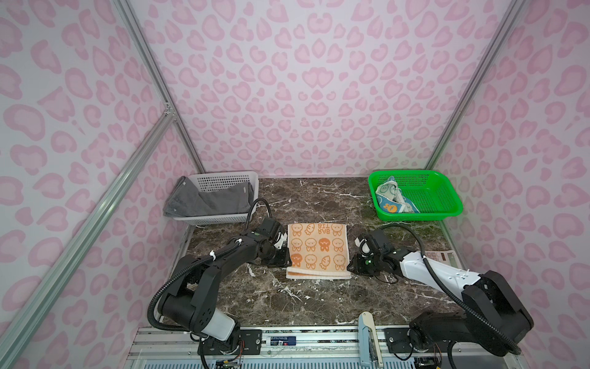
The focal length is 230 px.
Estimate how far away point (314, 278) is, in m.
0.883
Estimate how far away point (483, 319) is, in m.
0.425
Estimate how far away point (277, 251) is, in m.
0.788
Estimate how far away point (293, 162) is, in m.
1.201
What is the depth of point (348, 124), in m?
1.033
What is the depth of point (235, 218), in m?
0.990
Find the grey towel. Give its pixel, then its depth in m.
(183, 200), 0.977 m
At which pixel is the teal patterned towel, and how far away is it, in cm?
(390, 199), 106.2 cm
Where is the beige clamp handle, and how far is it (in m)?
(366, 321), 0.756 m
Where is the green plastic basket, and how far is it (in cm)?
(435, 198), 112.3 cm
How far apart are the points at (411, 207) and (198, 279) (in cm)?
95.7
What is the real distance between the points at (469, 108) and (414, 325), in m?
0.858
